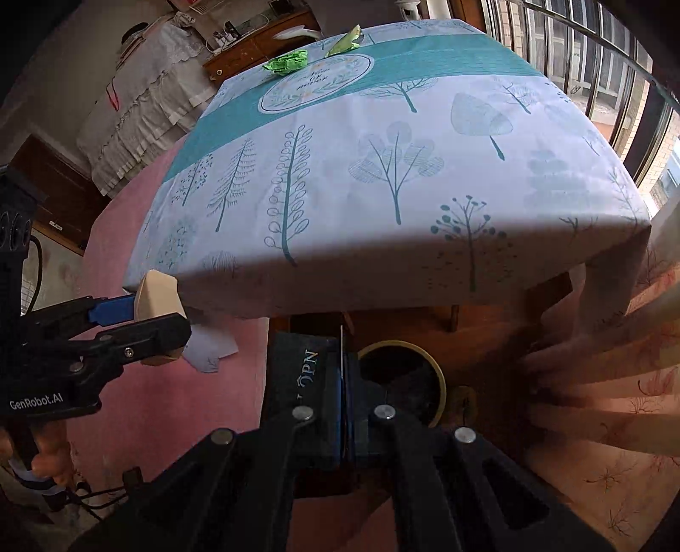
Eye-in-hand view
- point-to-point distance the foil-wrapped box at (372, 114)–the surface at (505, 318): No foil-wrapped box visible
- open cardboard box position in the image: Not in this picture
